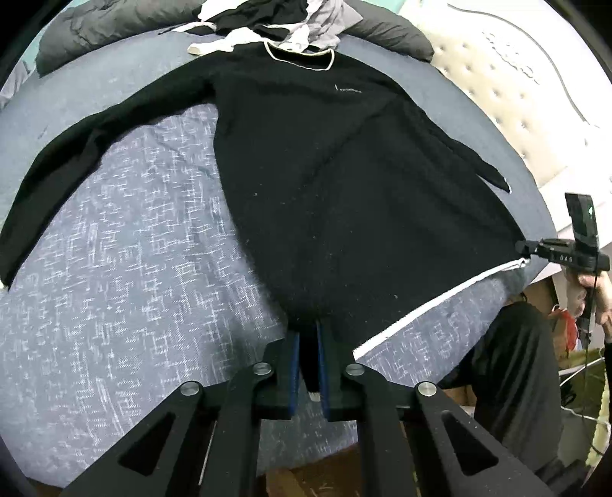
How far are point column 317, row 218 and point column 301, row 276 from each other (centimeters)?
about 6.2 cm
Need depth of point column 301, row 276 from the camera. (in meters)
about 0.186 m
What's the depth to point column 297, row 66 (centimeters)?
about 37.5 cm
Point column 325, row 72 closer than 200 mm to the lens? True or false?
false
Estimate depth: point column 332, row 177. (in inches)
about 9.8 in
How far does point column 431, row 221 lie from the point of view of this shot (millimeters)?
about 262 mm
